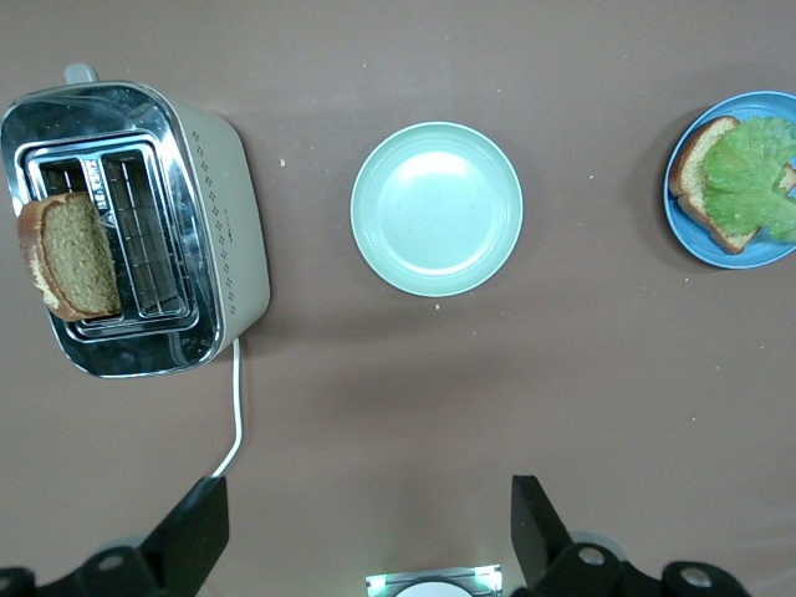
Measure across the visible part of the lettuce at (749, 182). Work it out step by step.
Real size ~ 12.3 cm
Edge pixels: (749, 120), (749, 233)
Apparent size = 233 - 120 = 113 px
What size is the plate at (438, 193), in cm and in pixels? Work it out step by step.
Real size ~ 19.8 cm
Edge pixels: (375, 270), (498, 147)
Apparent size = sqrt((498 - 375)**2 + (270 - 147)**2) = 174 px
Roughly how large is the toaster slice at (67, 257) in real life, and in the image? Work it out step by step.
Real size ~ 10.0 cm
Edge pixels: (52, 197), (83, 319)
Apparent size = sqrt((83 - 52)**2 + (319 - 197)**2) = 126 px
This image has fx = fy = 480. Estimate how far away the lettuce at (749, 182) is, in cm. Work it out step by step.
Depth = focal length * real size / apparent size = 480 * 12.3 / 113 = 52.2 cm
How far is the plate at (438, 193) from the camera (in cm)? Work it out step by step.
Depth = focal length * real size / apparent size = 480 * 19.8 / 174 = 54.6 cm
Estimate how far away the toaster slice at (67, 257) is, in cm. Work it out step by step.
Depth = focal length * real size / apparent size = 480 * 10.0 / 126 = 38.1 cm
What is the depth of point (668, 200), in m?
0.56
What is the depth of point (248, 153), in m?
0.56
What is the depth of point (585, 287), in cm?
59.9
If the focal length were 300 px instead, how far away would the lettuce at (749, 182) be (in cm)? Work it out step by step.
Depth = focal length * real size / apparent size = 300 * 12.3 / 113 = 32.7 cm
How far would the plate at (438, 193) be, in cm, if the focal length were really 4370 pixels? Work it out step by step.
Depth = focal length * real size / apparent size = 4370 * 19.8 / 174 = 497.3 cm
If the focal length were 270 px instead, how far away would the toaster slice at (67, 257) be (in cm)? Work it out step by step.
Depth = focal length * real size / apparent size = 270 * 10.0 / 126 = 21.4 cm
